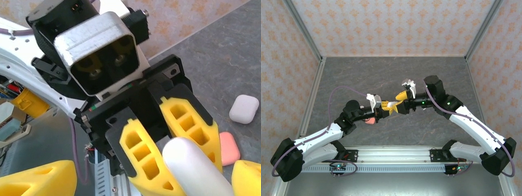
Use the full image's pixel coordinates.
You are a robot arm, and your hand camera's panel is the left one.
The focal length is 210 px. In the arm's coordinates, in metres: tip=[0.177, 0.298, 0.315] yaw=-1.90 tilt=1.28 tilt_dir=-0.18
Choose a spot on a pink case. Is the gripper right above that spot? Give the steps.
Pink case: pixel (228, 149)
Where the gripper would land: (183, 195)
Offset right in the picture ≈ 0.005 m
Offset up in the picture ≈ 0.151 m
Picture right, in the arm's axes = (cos(yaw), sin(yaw)) = (cos(-1.90), sin(-1.90)) = (-0.323, -0.946)
Picture up, in the arm's axes = (-sin(yaw), cos(yaw)) = (0.946, -0.323)
Move = offset right × picture right + offset up × picture up = 0.005 × (-0.323, -0.946) + 0.151 × (0.946, -0.323) = (0.141, -0.054) m
Goal = tip + move = (0.177, 0.298) + (0.141, -0.054) = (0.318, 0.244) m
Distance to move = √(0.141² + (-0.054)²) = 0.151 m
Lined up (within 0.02 m)? 0.151 ≥ 0.02, so no
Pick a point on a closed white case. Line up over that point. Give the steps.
Closed white case: pixel (244, 109)
Where the gripper would land: (183, 195)
Offset right in the picture ≈ 0.054 m
Offset up in the picture ≈ 0.220 m
Picture right, in the arm's axes = (cos(yaw), sin(yaw)) = (cos(-1.90), sin(-1.90)) = (-0.323, -0.946)
Picture up, in the arm's axes = (-sin(yaw), cos(yaw)) = (0.946, -0.323)
Move = offset right × picture right + offset up × picture up = 0.054 × (-0.323, -0.946) + 0.220 × (0.946, -0.323) = (0.191, -0.122) m
Goal = tip + move = (0.177, 0.298) + (0.191, -0.122) = (0.368, 0.176) m
Distance to move = √(0.191² + (-0.122)²) = 0.227 m
Lined up before the move (within 0.02 m)? 0.227 ≥ 0.02, so no
